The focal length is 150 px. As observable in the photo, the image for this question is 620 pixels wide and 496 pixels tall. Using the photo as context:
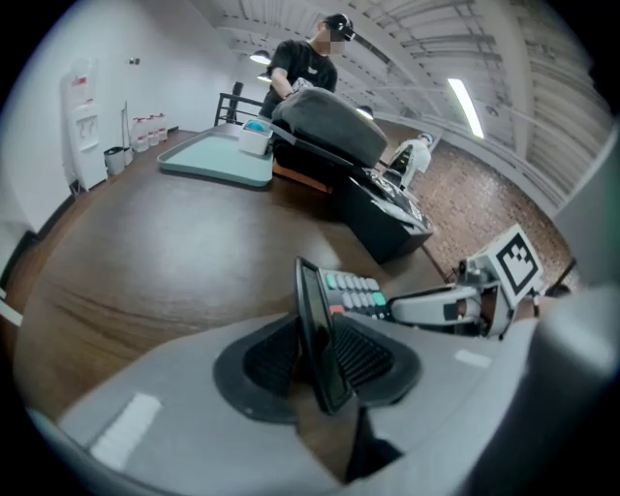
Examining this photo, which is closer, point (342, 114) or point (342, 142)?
point (342, 114)

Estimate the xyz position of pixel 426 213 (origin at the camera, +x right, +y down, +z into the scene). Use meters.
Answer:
(2.748, -0.675, 2.888)

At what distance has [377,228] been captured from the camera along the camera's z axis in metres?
0.272

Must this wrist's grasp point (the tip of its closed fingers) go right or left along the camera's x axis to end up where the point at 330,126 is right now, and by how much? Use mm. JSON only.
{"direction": "right", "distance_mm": 43}

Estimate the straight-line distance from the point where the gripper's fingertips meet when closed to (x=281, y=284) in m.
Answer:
0.071

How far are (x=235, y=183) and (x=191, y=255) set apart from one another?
18.6cm

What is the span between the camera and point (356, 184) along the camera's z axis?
11.77 inches

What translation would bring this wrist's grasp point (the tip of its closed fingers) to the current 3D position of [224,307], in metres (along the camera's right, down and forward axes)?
(-0.091, 0.010, 0.012)

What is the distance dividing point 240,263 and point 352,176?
0.302 metres

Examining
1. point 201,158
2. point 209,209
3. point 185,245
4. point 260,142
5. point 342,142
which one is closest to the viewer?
point 185,245

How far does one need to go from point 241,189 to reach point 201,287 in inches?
7.99

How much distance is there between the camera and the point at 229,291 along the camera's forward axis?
135mm

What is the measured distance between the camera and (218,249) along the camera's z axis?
0.160m

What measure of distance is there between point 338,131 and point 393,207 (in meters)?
0.247

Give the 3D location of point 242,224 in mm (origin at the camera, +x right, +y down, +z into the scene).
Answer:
(-100, -26, 203)

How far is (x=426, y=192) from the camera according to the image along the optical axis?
2.890 meters

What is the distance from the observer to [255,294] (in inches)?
5.74

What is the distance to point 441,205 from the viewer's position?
2.576 metres

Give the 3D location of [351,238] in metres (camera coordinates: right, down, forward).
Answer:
(0.086, -0.007, 0.302)

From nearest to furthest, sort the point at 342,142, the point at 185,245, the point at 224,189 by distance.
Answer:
the point at 185,245
the point at 224,189
the point at 342,142

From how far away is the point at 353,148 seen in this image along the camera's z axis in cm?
36.0

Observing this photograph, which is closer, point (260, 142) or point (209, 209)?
point (209, 209)

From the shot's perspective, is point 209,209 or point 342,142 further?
point 342,142

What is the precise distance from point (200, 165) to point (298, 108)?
259 mm

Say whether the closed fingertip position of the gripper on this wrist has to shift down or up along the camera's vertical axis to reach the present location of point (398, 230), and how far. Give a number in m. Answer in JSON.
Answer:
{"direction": "up", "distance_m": 0.075}

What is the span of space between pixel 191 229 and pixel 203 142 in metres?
0.397

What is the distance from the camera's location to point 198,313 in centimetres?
10.6
